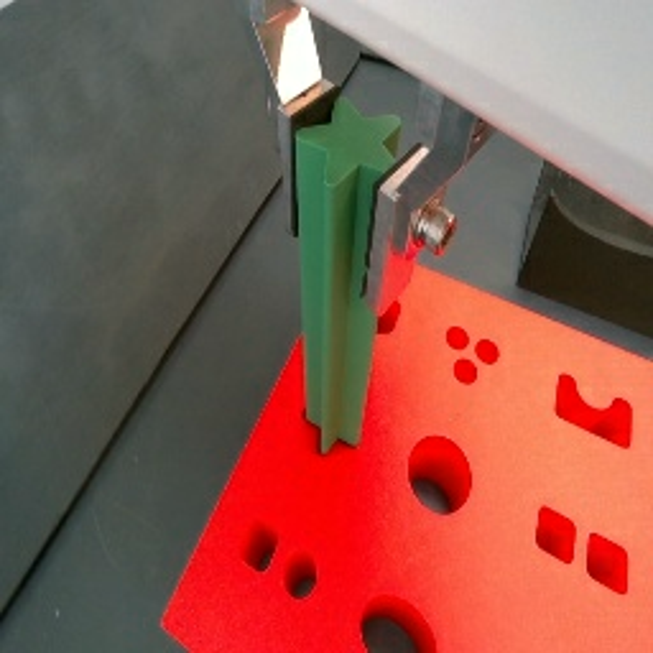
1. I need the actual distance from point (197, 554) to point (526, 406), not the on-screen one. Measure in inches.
7.9 in
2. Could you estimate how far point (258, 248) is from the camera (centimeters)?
38.6 cm
